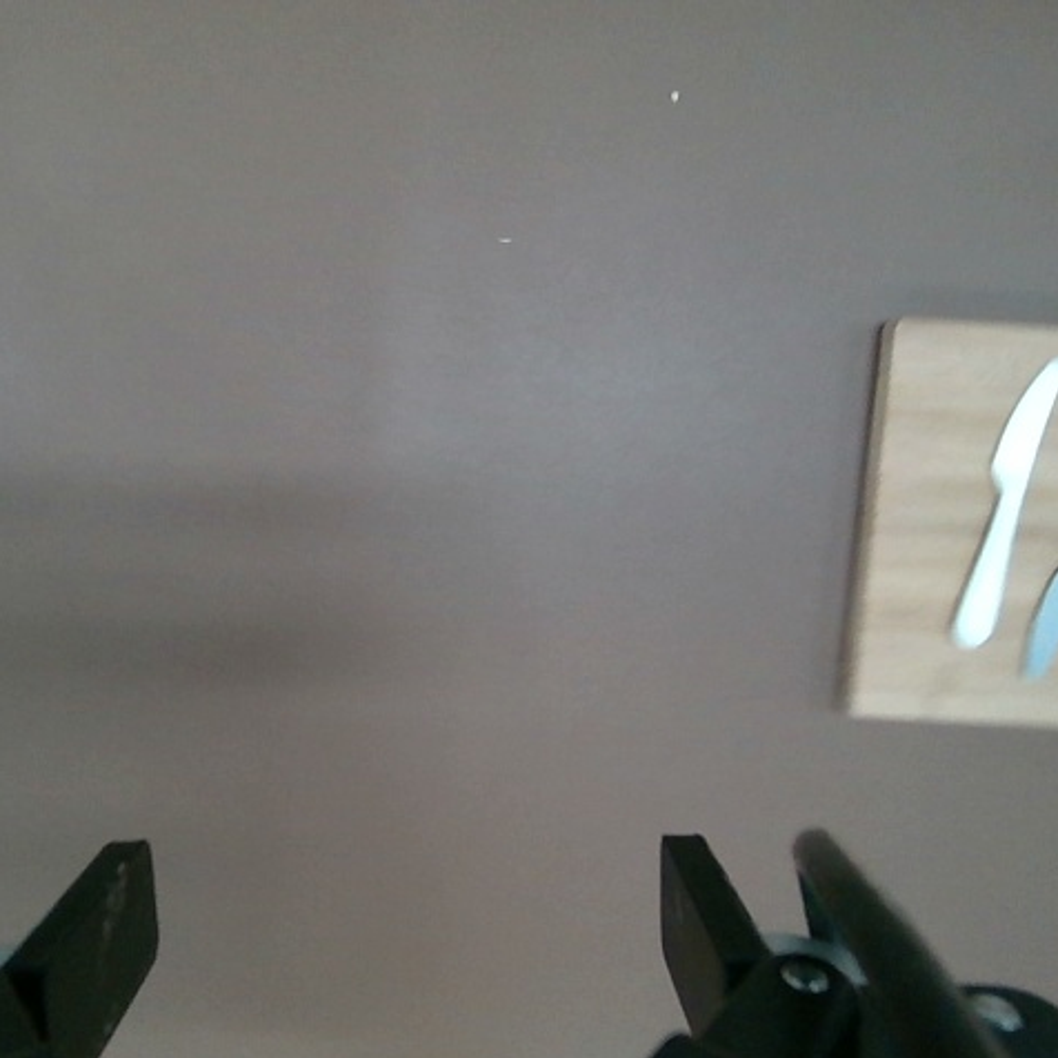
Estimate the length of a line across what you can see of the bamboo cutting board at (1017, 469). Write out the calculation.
True size ≈ 23.8 cm
Endpoints: (1006, 721), (1024, 328)
Apparent size = √((1024 − 1006)² + (721 − 328)²) = 393 px
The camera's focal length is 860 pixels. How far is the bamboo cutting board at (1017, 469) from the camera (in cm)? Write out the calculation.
Distance from the camera = focal length × true size / apparent size = 860 × 23.8 / 393 = 52.1 cm
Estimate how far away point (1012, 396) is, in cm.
50.2
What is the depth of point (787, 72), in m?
0.487
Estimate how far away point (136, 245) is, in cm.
48.4
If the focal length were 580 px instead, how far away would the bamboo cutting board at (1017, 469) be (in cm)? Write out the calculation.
Distance from the camera = focal length × true size / apparent size = 580 × 23.8 / 393 = 35.1 cm
